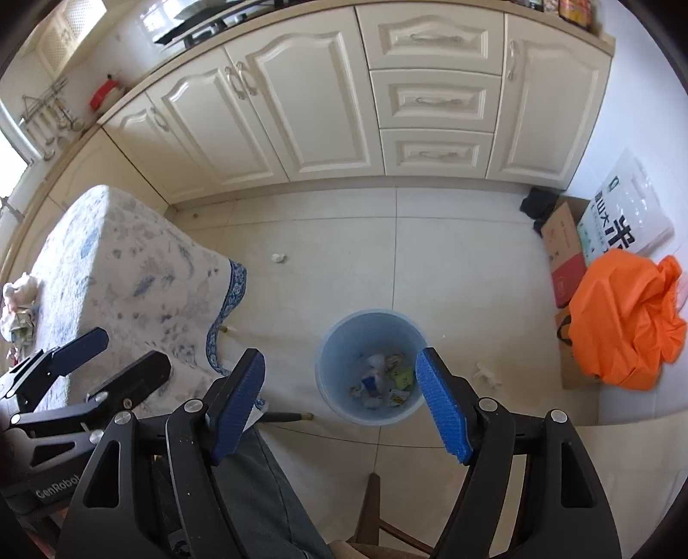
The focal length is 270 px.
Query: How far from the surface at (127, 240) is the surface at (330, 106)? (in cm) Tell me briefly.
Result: About 72.5 centimetres apart.
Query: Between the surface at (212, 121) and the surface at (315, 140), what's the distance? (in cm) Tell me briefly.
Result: I get 39.6 centimetres.
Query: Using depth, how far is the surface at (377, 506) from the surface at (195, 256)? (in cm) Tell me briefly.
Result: It comes to 57.7 centimetres.
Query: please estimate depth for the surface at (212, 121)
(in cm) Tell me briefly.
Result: About 75.7 centimetres.
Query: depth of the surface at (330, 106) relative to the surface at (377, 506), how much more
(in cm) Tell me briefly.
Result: My estimate is 29.8 centimetres.
